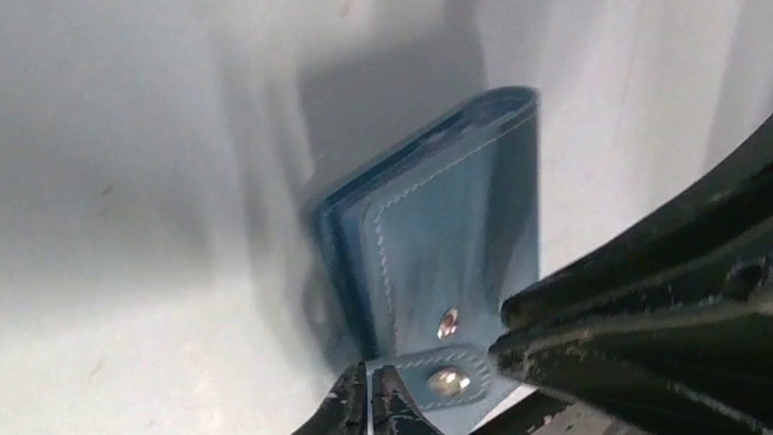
the blue card holder at pixel x=427, y=220 from gripper fingertips (cm) = 4.3
the metal stud at pixel x=449, y=380 distance along gripper axis (cm) = 1.2
lateral correction for the metal stud at pixel x=449, y=380 = right
